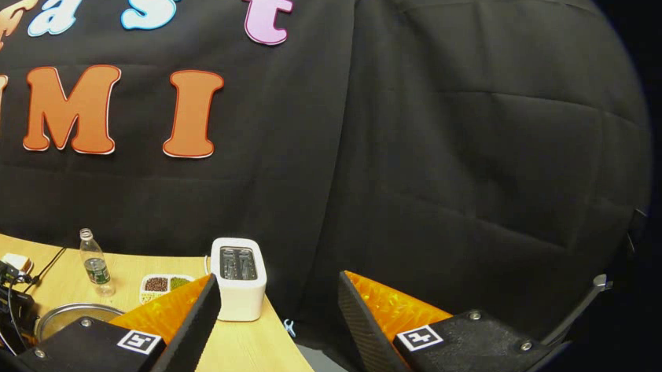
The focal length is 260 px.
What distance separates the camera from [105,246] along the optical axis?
530 mm

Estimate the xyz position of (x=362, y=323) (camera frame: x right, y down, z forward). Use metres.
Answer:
(0.019, 0.074, 0.102)

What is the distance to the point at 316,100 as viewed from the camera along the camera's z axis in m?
0.77

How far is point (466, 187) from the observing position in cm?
59.2

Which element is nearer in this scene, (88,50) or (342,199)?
(88,50)

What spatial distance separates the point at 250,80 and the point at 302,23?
0.31m

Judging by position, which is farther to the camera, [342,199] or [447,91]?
[342,199]

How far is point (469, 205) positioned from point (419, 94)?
0.39 m

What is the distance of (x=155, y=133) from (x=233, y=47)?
0.36 meters

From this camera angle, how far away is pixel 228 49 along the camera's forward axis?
56.7 cm

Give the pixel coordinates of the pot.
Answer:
(74, 313)

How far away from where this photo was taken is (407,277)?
2.242 ft

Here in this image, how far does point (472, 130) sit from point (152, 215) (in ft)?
3.08

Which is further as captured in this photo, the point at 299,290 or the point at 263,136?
the point at 299,290

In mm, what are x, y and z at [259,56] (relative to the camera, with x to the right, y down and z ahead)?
(-195, -435, 623)

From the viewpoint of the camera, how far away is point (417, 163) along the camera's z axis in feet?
2.29

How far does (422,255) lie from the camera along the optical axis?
65.9 cm

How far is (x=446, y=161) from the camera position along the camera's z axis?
63.5cm
